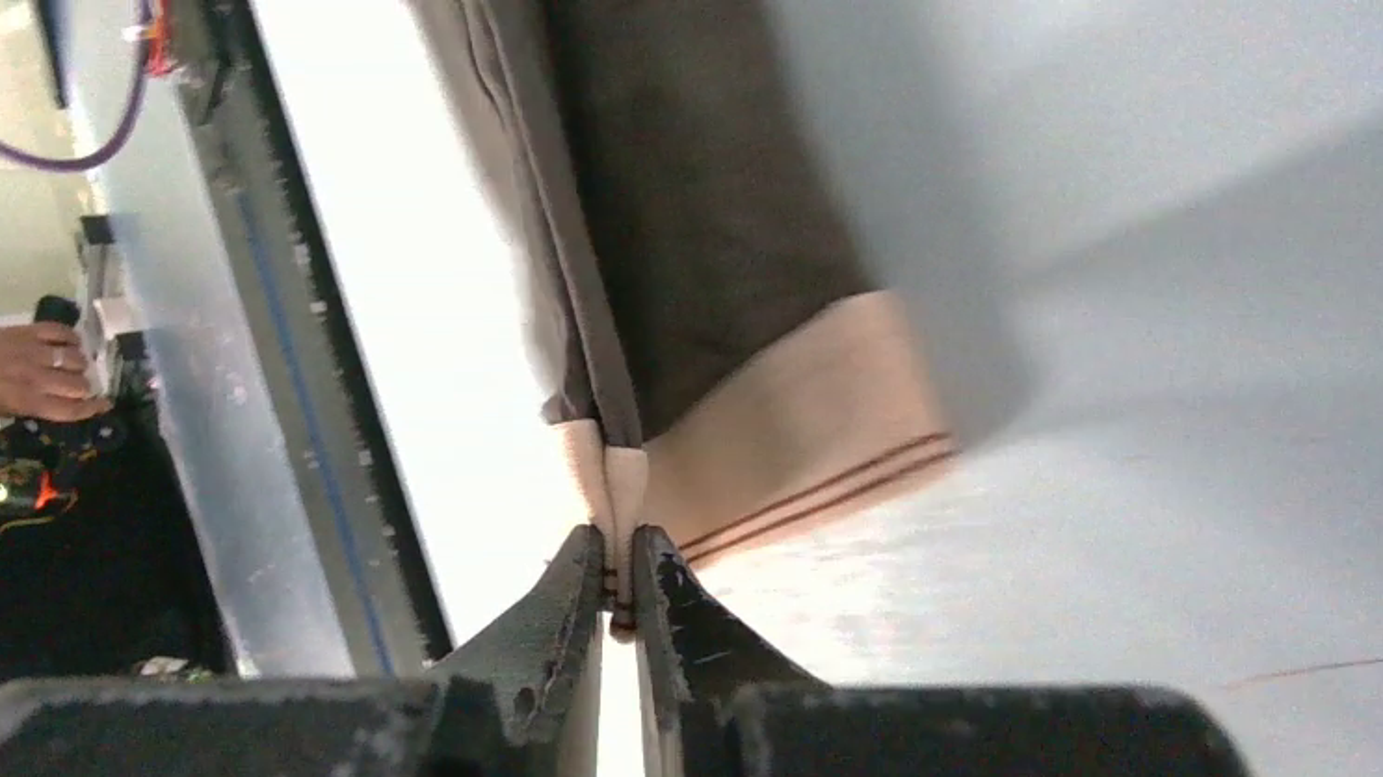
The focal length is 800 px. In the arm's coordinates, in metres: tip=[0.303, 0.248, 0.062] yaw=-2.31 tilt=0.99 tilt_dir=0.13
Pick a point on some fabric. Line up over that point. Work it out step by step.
Fabric: at (740, 404)
Spot straight below the gripper: (729, 501)
Gap right in the picture ≈ 0.001 m
Gap up in the picture ≈ 0.021 m
Picture right, in the arm's axes = (cos(yaw), sin(yaw)) = (cos(-2.31), sin(-2.31)) = (-0.674, -0.739)
Picture up, in the arm's axes = (-sin(yaw), cos(yaw)) = (0.739, -0.674)
Move = gap right × picture right + gap up × picture up = 0.001 × (-0.674, -0.739) + 0.021 × (0.739, -0.674) = (0.015, -0.015) m
Goal = tip + move = (0.303, 0.248) + (0.015, -0.015) = (0.318, 0.233) m
Distance to move = √(0.015² + (-0.015)²) = 0.021 m
Lined up before moving (within 0.02 m)? 0.021 ≥ 0.02, so no
